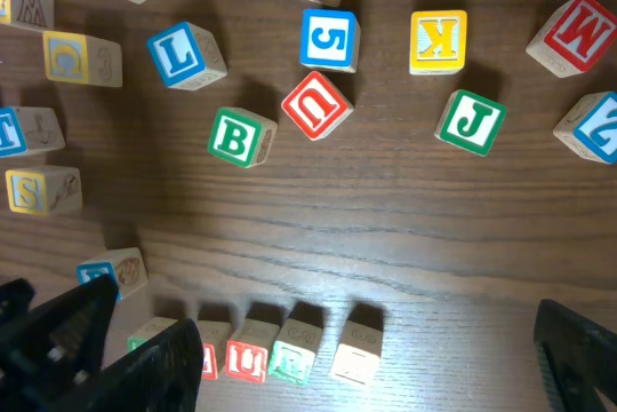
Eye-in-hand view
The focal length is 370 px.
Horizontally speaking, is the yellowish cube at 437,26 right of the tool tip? yep
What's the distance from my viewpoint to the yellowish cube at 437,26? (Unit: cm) 20.2 centimeters
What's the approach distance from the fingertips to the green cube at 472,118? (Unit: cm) 14.0 centimeters
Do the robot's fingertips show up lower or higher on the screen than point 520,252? lower
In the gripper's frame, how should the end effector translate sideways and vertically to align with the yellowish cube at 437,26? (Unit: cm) right 4.3 centimeters and up 7.5 centimeters
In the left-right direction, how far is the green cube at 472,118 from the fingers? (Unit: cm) right 6.5 centimeters
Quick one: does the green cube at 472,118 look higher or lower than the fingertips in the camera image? higher
